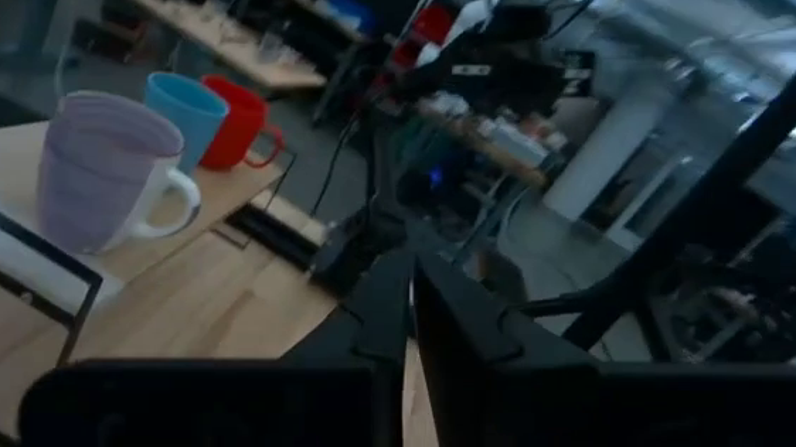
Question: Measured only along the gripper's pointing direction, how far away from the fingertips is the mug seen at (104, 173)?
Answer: Around 20.3 cm

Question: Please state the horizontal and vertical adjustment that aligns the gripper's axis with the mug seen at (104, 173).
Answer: Left by 19.8 cm, down by 3.6 cm

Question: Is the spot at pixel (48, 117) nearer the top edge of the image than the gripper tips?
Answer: Yes

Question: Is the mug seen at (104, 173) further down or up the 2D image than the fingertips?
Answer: Up

